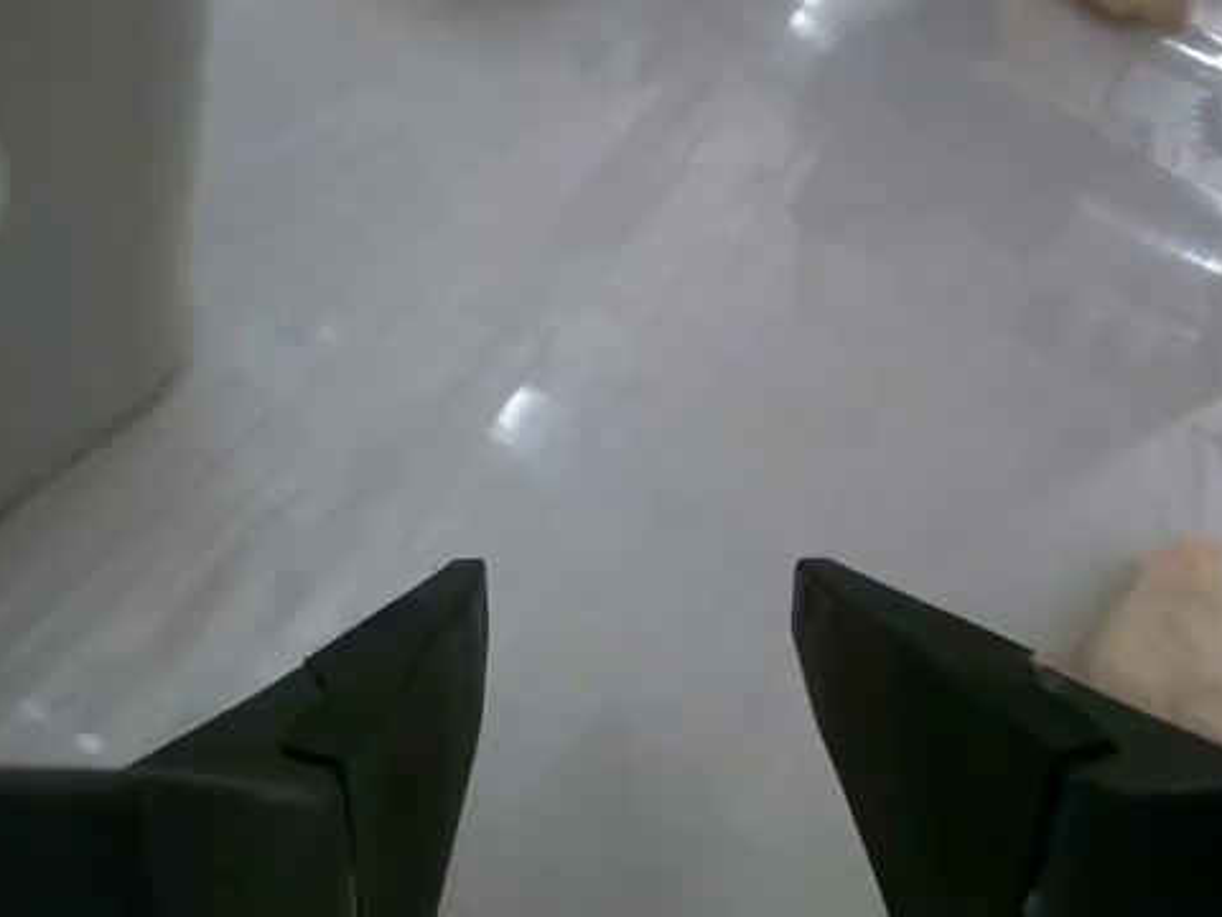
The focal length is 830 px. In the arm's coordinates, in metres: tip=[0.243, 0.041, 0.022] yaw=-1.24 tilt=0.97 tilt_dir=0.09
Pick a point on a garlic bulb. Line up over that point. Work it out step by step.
Garlic bulb: pixel (1197, 650)
Spot straight below the gripper: (574, 679)
Gap right in the image ≈ 0.113 m
Gap up in the image ≈ 0.010 m
Image right, in the arm's axes = (cos(yaw), sin(yaw)) = (cos(-1.24), sin(-1.24)) = (0.325, -0.946)
Image up, in the arm's axes = (-sin(yaw), cos(yaw)) = (0.946, 0.325)
Move = gap right × image right + gap up × image up = 0.113 × (0.325, -0.946) + 0.010 × (0.946, 0.325) = (0.046, -0.104) m
Goal = tip + move = (0.243, 0.041) + (0.046, -0.104) = (0.289, -0.063) m
Length of the move = √(0.046² + (-0.104)²) = 0.114 m
Lined up already (within 0.02 m)? 0.114 ≥ 0.02, so no
